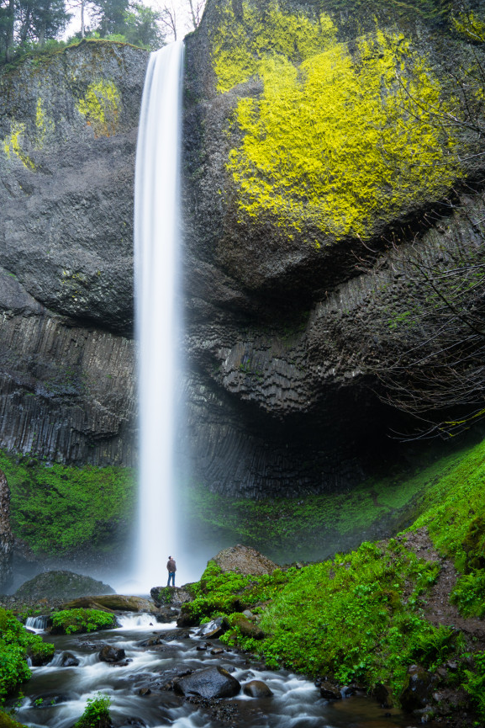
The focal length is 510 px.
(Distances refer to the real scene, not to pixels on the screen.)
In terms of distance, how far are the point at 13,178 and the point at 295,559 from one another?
1741 cm

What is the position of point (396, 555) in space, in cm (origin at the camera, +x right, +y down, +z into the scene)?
(230, 286, 764)

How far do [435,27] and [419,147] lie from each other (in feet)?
13.8

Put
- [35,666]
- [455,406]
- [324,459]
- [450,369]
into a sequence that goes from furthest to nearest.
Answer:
[324,459] > [455,406] > [35,666] > [450,369]

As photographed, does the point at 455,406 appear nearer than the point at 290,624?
No

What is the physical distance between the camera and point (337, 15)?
55.2 ft

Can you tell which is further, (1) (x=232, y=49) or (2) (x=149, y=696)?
(1) (x=232, y=49)

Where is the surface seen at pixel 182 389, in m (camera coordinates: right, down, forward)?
(-2.26, 0.94, 19.33)

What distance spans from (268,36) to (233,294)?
8990mm

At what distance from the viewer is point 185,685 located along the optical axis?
617cm

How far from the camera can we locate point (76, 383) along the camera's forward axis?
1896 cm

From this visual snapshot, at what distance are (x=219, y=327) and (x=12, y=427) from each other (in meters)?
8.03

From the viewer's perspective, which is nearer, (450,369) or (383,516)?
(450,369)

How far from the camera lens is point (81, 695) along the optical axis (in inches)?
247

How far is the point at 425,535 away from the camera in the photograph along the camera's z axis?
318 inches

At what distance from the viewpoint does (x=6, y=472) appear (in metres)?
16.9

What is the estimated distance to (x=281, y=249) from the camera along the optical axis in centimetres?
1598

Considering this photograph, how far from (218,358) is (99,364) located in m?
4.65

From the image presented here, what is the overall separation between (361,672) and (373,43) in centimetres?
1738

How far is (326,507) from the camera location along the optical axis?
18244 mm

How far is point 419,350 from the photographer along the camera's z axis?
43.8 feet

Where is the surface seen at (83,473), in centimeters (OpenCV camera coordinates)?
(-566, 388, 1833)

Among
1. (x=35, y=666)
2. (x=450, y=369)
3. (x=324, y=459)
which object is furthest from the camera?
(x=324, y=459)
